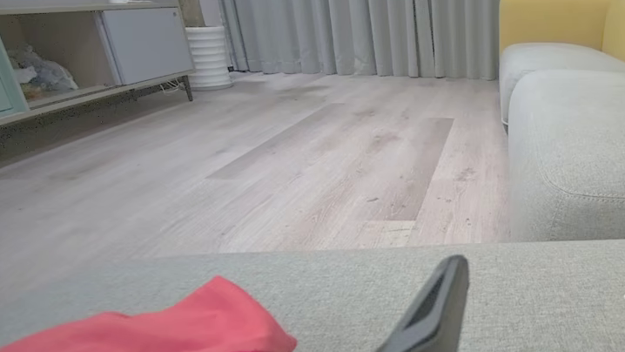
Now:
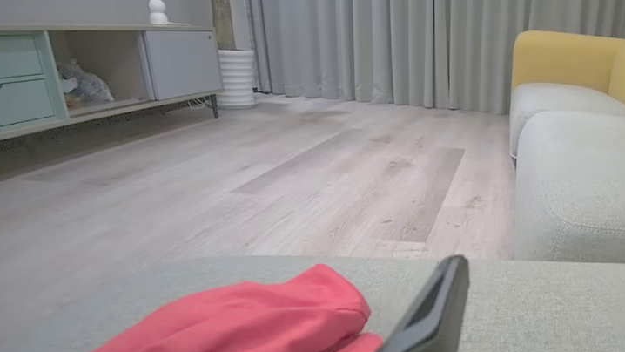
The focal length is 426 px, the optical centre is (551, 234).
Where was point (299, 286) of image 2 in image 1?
[182, 314]
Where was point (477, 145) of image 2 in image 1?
[466, 113]
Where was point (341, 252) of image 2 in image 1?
[323, 237]
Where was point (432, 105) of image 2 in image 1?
[417, 74]
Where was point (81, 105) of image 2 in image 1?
[42, 96]
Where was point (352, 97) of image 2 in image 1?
[333, 70]
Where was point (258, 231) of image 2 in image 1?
[236, 218]
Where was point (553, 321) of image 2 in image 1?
[558, 329]
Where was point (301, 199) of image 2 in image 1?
[281, 182]
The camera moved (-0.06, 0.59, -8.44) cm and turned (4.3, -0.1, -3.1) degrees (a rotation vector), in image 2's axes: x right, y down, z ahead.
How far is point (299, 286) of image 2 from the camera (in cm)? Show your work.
Match in image 1: (182, 314)
Lens distortion: too large to triangulate
Depth ≈ 24.6 cm
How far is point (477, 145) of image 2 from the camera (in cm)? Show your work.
Match in image 1: (466, 113)
Lens distortion: small
Without the rotation = (466, 113) rotated by (-4.3, 0.1, 3.1) degrees = (474, 143)
Disparity in x = 474 − 477 = -3 px, too small to triangulate
Depth ≈ 242.6 cm
